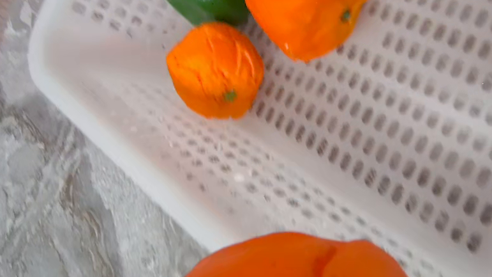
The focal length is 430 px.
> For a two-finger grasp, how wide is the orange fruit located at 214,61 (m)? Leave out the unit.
0.06
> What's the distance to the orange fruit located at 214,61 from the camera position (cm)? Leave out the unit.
28
